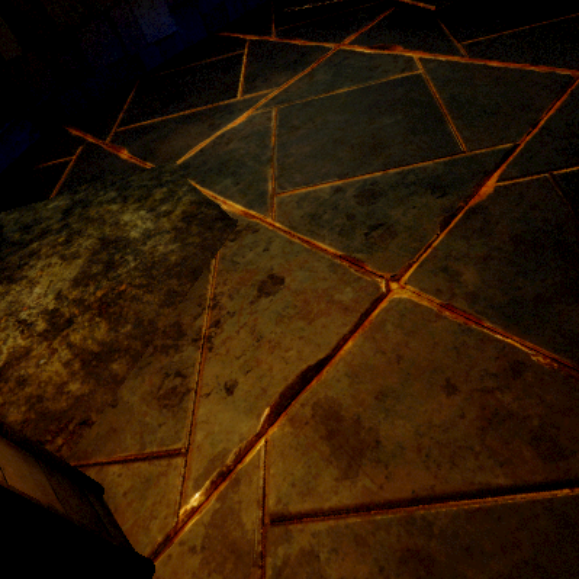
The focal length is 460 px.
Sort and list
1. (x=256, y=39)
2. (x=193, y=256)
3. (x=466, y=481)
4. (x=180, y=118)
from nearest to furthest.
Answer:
(x=466, y=481)
(x=193, y=256)
(x=180, y=118)
(x=256, y=39)

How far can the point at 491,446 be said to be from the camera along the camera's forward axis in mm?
2133

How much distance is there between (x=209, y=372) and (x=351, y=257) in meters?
1.17

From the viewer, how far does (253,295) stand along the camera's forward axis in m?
3.11

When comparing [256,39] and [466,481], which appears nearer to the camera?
[466,481]

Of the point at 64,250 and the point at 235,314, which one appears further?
the point at 64,250

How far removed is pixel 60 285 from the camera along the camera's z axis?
11.3ft

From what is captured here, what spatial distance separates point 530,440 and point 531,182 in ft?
5.95

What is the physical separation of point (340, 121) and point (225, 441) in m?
3.07

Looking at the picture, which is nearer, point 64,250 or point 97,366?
point 97,366

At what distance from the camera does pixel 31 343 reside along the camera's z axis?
315 centimetres

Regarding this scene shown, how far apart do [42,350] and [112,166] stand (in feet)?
8.11

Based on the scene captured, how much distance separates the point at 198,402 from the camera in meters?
2.70

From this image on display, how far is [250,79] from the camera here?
5423 mm

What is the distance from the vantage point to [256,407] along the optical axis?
258 centimetres

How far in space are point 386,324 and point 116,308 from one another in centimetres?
182

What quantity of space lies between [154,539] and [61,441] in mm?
864

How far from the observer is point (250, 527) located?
7.23ft

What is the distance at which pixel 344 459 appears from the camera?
228 cm

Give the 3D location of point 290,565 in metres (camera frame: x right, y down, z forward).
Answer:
(0.01, 1.14, 2.07)

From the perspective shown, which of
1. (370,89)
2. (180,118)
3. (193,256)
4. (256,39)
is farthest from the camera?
(256,39)

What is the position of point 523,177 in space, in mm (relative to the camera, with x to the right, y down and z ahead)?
(1629, -791, 3139)

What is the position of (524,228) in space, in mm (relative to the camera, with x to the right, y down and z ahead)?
(1475, -395, 2855)
